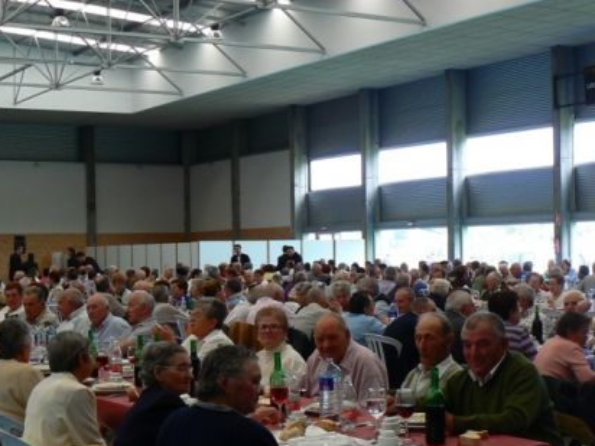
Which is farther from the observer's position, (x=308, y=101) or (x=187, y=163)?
(x=187, y=163)

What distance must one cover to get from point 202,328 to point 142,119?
21732mm

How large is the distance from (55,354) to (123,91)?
18906mm

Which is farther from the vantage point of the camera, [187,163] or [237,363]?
[187,163]

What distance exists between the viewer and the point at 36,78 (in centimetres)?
2422

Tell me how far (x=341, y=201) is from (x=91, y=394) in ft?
66.1

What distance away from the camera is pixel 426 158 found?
22.3 meters

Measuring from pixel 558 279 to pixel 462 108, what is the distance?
1027 centimetres

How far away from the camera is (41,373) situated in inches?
239

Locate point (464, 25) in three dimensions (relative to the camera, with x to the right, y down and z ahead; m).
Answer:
(2.70, -3.20, 16.14)

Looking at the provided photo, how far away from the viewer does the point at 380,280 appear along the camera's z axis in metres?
14.3

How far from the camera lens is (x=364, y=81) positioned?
2200 centimetres

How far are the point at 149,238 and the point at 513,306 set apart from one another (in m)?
24.5

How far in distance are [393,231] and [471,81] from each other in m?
4.24

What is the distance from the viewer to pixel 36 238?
93.3ft

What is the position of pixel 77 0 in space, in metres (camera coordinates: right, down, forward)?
(-4.39, -4.42, 20.02)

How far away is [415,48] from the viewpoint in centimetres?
1815

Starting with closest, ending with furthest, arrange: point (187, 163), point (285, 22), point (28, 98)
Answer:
1. point (285, 22)
2. point (28, 98)
3. point (187, 163)

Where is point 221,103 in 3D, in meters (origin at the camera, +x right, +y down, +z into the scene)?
(-1.89, -2.98, 24.80)

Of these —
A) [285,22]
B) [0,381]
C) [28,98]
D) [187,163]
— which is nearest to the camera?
[0,381]

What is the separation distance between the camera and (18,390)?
211 inches

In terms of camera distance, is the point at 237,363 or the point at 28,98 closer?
the point at 237,363

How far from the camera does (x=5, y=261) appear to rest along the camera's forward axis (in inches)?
1103
